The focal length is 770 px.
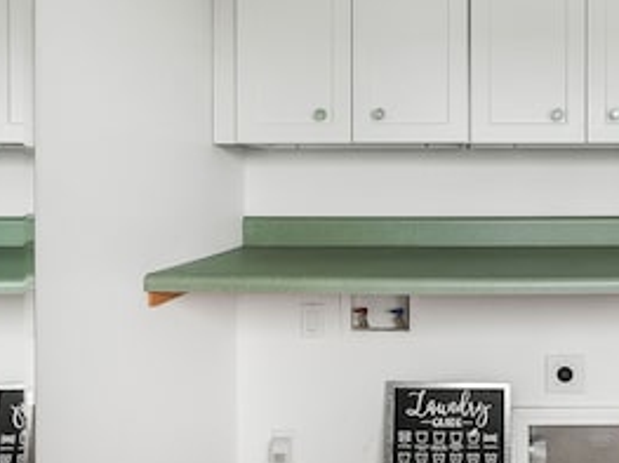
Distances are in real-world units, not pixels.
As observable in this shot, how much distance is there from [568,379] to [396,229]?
0.74 meters

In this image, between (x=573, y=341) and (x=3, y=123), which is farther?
(x=573, y=341)

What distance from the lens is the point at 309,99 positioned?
2242mm

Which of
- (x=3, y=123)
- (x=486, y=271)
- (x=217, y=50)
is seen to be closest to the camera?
(x=3, y=123)

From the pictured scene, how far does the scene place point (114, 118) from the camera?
1.69 metres

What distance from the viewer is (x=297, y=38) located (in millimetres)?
2239

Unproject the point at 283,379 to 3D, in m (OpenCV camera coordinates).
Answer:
(-0.07, 0.48, 2.60)

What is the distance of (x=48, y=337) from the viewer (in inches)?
56.3

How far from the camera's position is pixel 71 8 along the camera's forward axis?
58.9 inches

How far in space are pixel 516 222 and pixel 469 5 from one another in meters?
0.71

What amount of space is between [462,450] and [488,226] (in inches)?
27.6

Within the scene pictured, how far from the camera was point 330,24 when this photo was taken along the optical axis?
7.26 ft

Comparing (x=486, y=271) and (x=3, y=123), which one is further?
(x=486, y=271)

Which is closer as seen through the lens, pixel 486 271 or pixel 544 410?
pixel 486 271

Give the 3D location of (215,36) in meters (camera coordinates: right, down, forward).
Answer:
(-0.26, -0.56, 2.28)

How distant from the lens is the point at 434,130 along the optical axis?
2.18m

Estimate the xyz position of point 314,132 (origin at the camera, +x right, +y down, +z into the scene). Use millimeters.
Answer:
(22, -285, 2246)

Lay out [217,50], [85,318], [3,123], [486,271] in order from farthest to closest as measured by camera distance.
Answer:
[217,50]
[486,271]
[85,318]
[3,123]

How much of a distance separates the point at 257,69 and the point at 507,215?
2.97 feet

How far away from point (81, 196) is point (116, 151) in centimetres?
19

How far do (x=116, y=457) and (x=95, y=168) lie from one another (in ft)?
1.96

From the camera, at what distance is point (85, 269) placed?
5.13ft

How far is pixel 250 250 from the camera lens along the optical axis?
99.1 inches
